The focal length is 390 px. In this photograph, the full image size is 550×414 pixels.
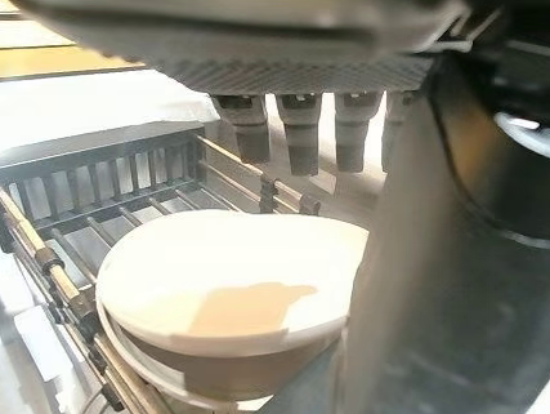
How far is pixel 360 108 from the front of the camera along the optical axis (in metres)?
0.114

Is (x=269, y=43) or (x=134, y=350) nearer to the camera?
(x=269, y=43)

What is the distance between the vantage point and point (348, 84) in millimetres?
76

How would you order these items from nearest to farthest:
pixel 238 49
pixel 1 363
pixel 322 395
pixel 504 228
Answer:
pixel 504 228 < pixel 238 49 < pixel 322 395 < pixel 1 363

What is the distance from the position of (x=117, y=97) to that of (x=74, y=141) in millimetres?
77

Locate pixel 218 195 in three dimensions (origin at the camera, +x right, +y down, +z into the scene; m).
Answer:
(-0.062, -0.013, 0.462)

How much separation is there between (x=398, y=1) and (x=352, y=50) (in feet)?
0.046

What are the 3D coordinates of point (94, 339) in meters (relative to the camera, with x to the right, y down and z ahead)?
(-0.116, 0.087, 0.289)

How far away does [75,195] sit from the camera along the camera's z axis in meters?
0.423

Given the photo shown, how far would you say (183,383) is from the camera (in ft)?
0.734

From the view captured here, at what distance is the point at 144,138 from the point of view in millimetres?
444

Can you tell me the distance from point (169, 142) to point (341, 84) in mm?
406

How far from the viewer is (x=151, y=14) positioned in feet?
0.187

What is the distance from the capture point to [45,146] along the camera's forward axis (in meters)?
0.403

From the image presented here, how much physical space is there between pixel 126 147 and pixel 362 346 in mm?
412

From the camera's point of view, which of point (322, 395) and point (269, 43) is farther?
point (322, 395)

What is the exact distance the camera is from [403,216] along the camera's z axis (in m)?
0.058

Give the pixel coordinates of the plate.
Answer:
[227,281]
